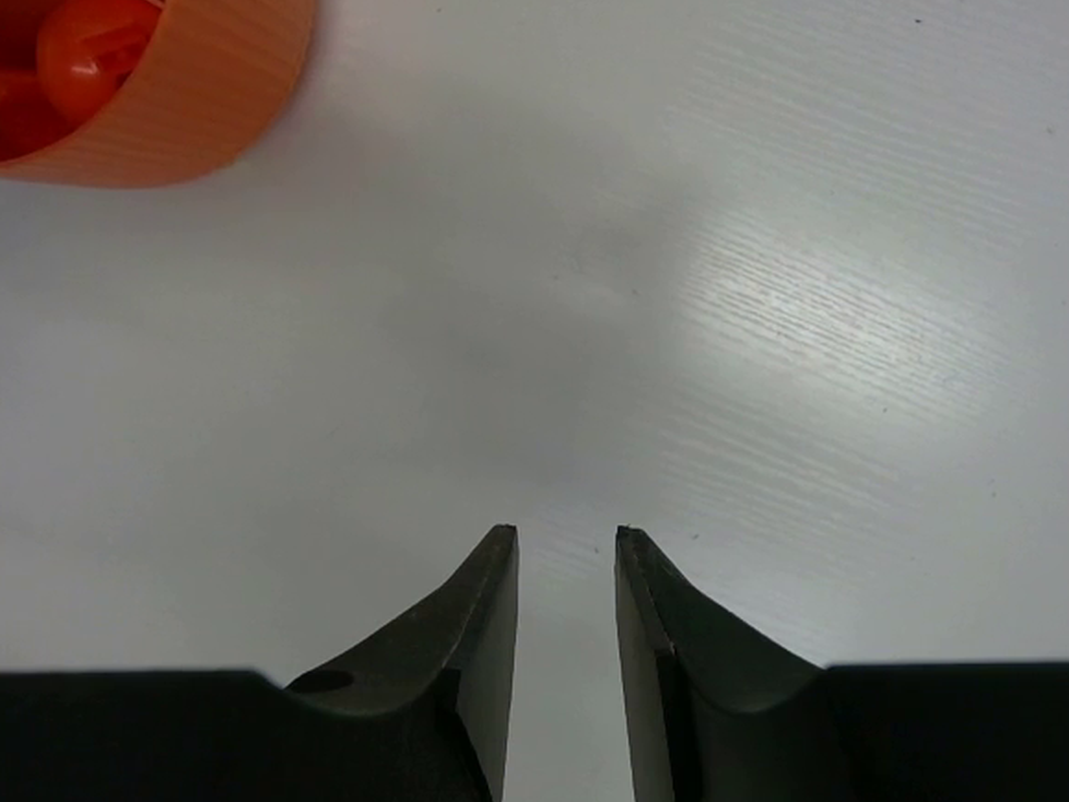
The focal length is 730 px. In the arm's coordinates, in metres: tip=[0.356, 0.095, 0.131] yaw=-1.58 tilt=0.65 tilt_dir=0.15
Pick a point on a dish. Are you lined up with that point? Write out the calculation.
Dish: pixel (142, 78)
Where the gripper would land if lowered vertically: (612, 411)
Error right in the image ≈ -0.118 m
Error up in the image ≈ 0.105 m
Image right, in the arm's axes = (cos(yaw), sin(yaw)) = (cos(-1.58), sin(-1.58)) = (-0.009, -1.000)
Image up, in the arm's axes = (-sin(yaw), cos(yaw)) = (1.000, -0.009)
Move = error right × image right + error up × image up = -0.118 × (-0.009, -1.000) + 0.105 × (1.000, -0.009) = (0.106, 0.117) m
Target = tip + move = (0.356, 0.095) + (0.106, 0.117) = (0.462, 0.212) m
Length of the move = √(0.106² + 0.117²) = 0.158 m
Lined up (within 0.02 m)? 0.158 ≥ 0.02, so no
